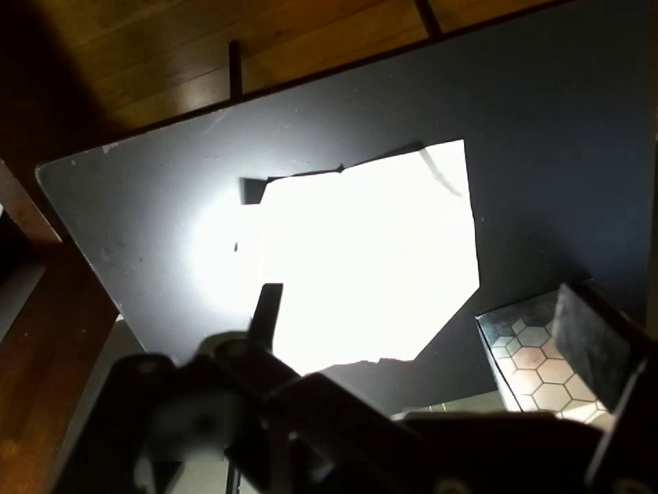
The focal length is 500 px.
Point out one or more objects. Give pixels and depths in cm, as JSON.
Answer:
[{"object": "bright white sheet", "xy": [369, 258], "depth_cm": 44.3}, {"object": "carton", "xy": [541, 370], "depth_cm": 40.2}]

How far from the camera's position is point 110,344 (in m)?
0.692

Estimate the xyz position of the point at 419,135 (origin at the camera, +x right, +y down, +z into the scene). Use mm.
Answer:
(70, -86, 389)

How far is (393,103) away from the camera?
37.5 cm

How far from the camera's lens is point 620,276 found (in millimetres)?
470

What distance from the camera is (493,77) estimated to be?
14.56 inches

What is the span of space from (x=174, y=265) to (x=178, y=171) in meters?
0.089

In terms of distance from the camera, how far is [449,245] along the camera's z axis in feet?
1.450

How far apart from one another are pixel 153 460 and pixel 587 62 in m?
0.396

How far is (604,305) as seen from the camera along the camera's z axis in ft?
0.462

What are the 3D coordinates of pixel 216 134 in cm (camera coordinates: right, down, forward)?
(-8.5, -8.5, 37.8)

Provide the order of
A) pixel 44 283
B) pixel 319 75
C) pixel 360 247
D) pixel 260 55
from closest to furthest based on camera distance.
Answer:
1. pixel 319 75
2. pixel 360 247
3. pixel 44 283
4. pixel 260 55

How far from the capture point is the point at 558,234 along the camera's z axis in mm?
443

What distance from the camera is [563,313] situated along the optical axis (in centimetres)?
15.7

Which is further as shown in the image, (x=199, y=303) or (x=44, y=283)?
(x=44, y=283)

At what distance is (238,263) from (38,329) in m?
0.268

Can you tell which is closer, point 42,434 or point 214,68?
point 42,434

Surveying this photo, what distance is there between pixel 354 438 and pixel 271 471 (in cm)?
2.6
